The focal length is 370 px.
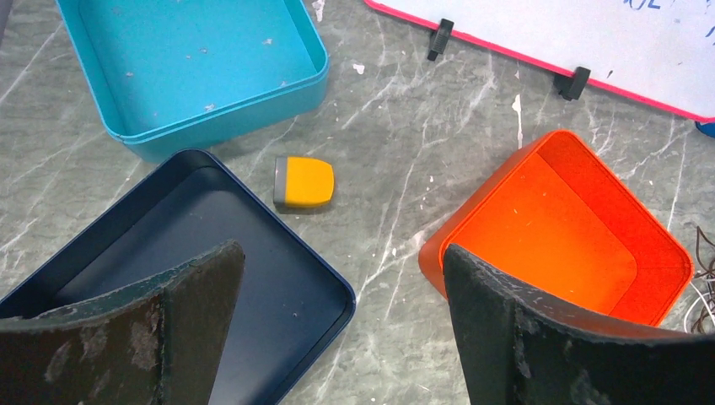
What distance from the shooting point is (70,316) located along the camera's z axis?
0.071 m

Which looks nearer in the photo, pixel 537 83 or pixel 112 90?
pixel 112 90

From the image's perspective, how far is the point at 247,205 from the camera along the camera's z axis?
0.326 m

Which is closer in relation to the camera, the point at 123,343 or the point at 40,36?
the point at 123,343

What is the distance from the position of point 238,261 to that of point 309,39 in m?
0.263

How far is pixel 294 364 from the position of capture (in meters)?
0.308

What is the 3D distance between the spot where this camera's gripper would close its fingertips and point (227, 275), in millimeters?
45

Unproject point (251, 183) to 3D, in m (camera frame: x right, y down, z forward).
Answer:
(-0.096, -0.019, 0.334)

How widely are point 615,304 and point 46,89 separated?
581 millimetres

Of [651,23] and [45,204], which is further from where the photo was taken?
[651,23]

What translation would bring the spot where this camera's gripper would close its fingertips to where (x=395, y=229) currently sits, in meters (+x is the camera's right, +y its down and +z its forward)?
(0.043, 0.007, 0.199)

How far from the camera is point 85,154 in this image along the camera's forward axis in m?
0.315

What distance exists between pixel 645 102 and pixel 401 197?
287 millimetres

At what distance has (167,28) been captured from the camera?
0.346 meters

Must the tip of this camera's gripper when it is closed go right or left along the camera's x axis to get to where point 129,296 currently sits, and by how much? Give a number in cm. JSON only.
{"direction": "left", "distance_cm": 4.9}

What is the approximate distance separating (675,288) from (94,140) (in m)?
0.539

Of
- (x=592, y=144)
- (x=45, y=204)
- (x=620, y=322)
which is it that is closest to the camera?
(x=620, y=322)

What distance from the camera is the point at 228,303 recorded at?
0.432 feet

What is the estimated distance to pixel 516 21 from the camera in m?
0.355

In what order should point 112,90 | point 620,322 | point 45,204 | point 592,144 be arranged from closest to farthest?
point 620,322 → point 45,204 → point 112,90 → point 592,144

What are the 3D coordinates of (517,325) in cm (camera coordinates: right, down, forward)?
(3.6, 2.7, 8.0)

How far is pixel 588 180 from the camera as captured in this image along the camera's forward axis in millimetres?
359

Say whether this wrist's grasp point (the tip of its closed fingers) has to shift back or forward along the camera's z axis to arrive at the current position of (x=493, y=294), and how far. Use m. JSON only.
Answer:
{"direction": "back", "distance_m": 0.056}

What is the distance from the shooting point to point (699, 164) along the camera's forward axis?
0.425 m

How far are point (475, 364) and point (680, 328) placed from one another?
417 millimetres

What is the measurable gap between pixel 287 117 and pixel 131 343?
0.296 meters

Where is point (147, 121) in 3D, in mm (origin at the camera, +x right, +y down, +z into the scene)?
(-189, -75, 326)
